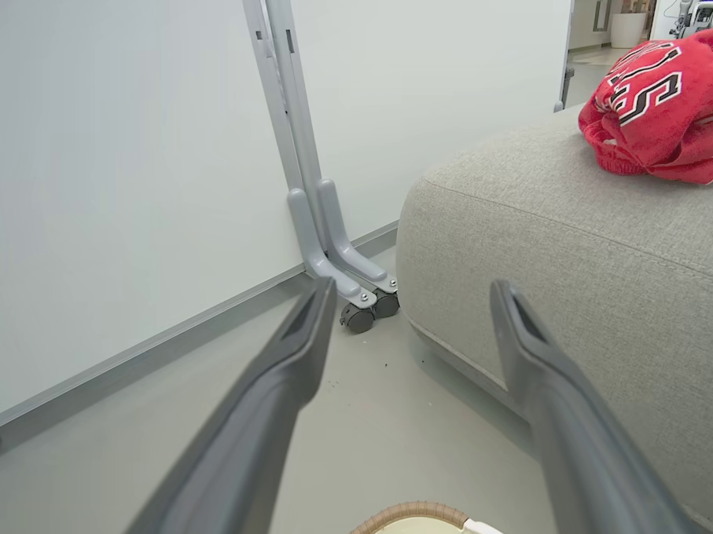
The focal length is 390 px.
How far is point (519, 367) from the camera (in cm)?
8.4
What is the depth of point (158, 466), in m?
0.529
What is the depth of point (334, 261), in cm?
83.8
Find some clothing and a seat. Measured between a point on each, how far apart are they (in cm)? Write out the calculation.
Clothing: at (685, 103), depth ≈ 29.4 cm
Seat: at (646, 298), depth ≈ 30.5 cm
Offset across the image ≈ 15.7 cm
Depth offset = 30.5 − 29.4 = 1.1 cm
Distance = √(offset across the image² + depth offset²) = √(15.7² + 1.1²) = 15.7 cm
